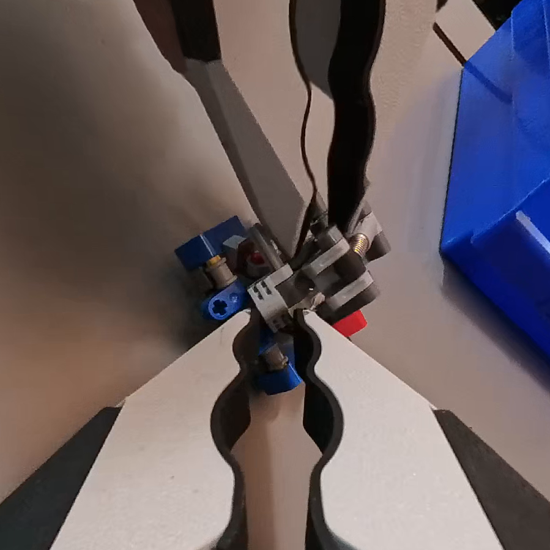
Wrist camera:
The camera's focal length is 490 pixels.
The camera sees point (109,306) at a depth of 6.0 in.
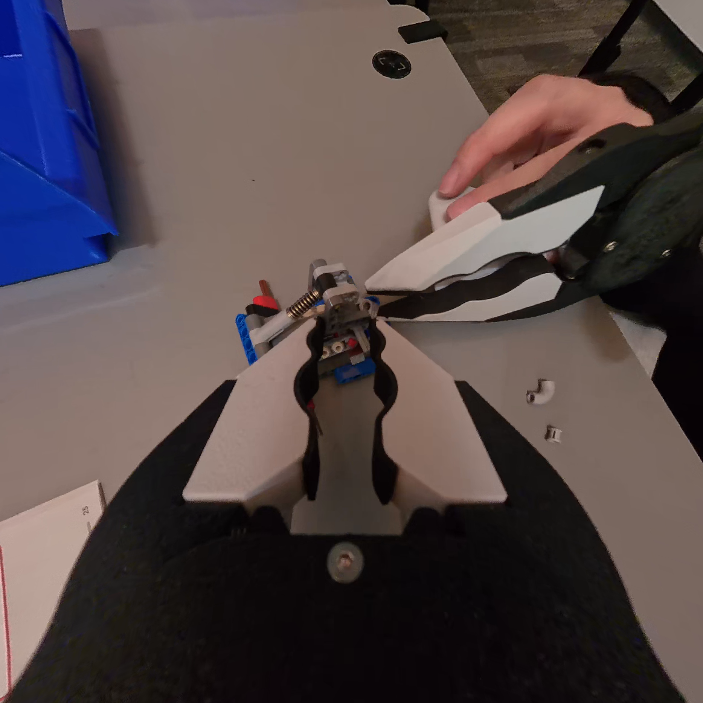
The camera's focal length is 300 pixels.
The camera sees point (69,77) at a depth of 6.9 in.
